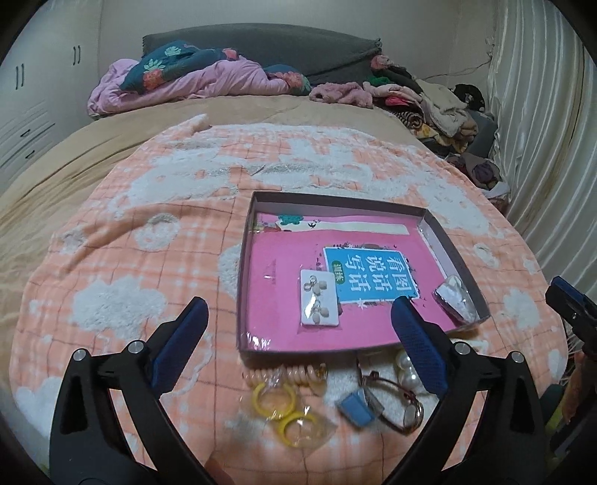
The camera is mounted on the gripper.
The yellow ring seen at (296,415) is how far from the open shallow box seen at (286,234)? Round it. 23 centimeters
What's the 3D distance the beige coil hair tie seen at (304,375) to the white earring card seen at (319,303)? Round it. 8 centimeters
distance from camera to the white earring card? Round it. 23 centimeters
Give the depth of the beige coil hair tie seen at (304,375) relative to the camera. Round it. 17 centimeters
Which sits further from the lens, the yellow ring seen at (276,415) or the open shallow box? the open shallow box
